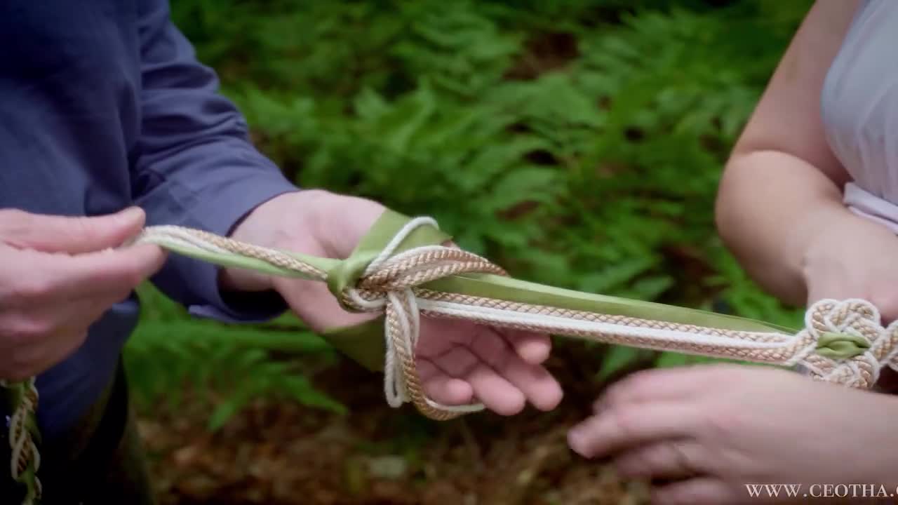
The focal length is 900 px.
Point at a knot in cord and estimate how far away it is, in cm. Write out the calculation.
Location: (403, 307)
Edge pixels: (401, 229), (423, 413)
Span in the image = sqrt((423 - 401)^2 + (413 - 229)^2) = 185 px
Actual span ≈ 9.8 cm
Depth = focal length * actual span / span in the image = 900 * 9.8 / 185 = 47.7 cm
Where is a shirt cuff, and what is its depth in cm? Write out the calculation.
Location: (221, 224)
Edge pixels: (219, 319), (237, 179)
Span in the image = sqrt((237 - 219)^2 + (319 - 179)^2) = 141 px
Actual span ≈ 9.1 cm
Depth = focal length * actual span / span in the image = 900 * 9.1 / 141 = 58.1 cm
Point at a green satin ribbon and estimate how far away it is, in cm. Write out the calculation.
Location: (488, 285)
Edge pixels: (170, 247), (866, 344)
Span in the image = sqrt((866 - 170)^2 + (344 - 247)^2) = 703 px
Actual span ≈ 36.8 cm
Depth = focal length * actual span / span in the image = 900 * 36.8 / 703 = 47.1 cm
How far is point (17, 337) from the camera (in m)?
0.43
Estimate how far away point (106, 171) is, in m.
0.54
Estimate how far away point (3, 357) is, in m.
0.43
